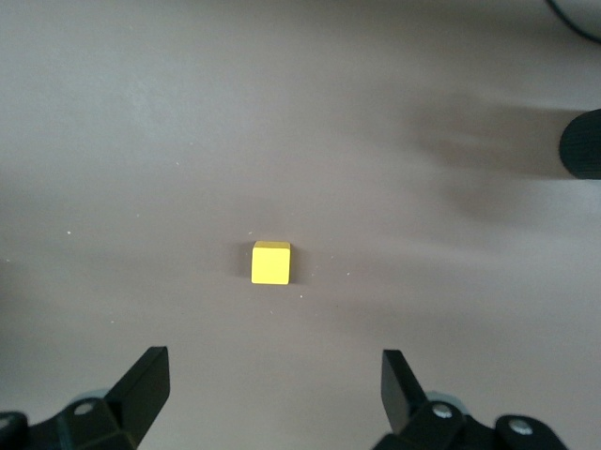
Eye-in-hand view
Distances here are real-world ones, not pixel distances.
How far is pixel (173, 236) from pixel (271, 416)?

Straight line: 32.0 centimeters.

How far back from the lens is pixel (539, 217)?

Depth: 52.7 centimeters.

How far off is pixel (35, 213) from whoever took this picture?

It's 52.2 centimeters away.

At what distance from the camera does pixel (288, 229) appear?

Maybe 52.7 centimeters.

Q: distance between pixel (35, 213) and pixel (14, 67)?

Somewhere around 20.2 centimeters.

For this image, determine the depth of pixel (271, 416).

Depth: 56.9 centimeters.

